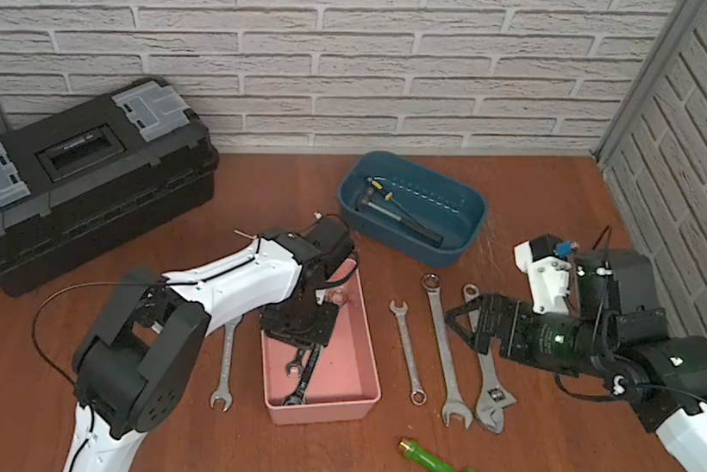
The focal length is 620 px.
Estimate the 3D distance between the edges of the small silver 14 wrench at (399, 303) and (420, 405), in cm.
16.2
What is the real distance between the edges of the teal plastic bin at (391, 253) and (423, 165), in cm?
19.2
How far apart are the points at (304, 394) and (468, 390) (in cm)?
24.3
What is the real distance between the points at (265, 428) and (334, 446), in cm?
9.9
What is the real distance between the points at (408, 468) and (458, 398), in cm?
13.0
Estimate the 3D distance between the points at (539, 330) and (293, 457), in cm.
39.1
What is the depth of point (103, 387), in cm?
56.2
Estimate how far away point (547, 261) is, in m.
0.69
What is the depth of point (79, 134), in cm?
100.7
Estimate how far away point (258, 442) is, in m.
0.88
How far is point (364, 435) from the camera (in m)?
0.88
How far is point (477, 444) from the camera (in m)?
0.88
